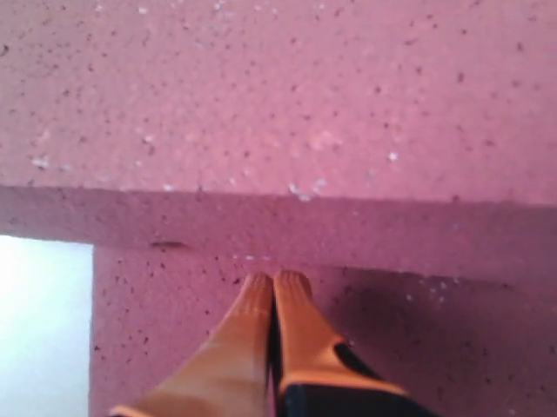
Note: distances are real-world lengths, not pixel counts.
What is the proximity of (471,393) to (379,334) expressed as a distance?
0.035m

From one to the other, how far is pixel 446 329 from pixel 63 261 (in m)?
0.168

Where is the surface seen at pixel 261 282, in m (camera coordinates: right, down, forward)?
(-0.004, 0.023, 0.106)

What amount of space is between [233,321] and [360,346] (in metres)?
0.076

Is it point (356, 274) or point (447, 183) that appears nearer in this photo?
point (447, 183)

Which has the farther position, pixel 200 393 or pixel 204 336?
pixel 204 336

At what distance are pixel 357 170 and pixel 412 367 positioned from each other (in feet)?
0.315

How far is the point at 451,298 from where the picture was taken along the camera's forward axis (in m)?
0.150

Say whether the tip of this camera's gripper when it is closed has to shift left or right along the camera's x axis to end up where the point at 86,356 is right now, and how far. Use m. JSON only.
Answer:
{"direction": "left", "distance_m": 0.085}

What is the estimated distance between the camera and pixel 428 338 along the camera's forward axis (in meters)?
0.148

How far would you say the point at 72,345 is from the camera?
0.196 metres

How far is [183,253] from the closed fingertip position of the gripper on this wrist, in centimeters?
4.8

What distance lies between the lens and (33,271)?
0.202 meters

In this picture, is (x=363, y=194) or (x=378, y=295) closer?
(x=363, y=194)

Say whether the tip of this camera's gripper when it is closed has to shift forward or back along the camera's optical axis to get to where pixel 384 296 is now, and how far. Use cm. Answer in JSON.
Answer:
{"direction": "forward", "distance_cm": 3.0}

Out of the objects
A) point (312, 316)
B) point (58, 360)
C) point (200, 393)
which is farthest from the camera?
point (58, 360)

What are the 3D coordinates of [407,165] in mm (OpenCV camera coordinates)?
(24, -5, 80)

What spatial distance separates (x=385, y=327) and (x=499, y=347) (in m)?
0.039

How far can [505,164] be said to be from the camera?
0.248 feet

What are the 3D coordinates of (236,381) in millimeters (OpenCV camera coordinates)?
(-6, 30, 67)

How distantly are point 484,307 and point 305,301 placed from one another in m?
0.086

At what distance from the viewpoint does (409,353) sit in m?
0.147

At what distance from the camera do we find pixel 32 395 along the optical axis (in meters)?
0.192

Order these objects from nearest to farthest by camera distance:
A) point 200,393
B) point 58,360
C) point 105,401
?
point 200,393 < point 105,401 < point 58,360

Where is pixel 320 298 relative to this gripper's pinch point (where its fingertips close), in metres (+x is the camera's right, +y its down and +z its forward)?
(0.016, 0.006, 0.031)

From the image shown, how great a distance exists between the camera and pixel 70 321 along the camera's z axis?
0.647 ft

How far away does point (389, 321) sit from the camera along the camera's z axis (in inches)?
5.88
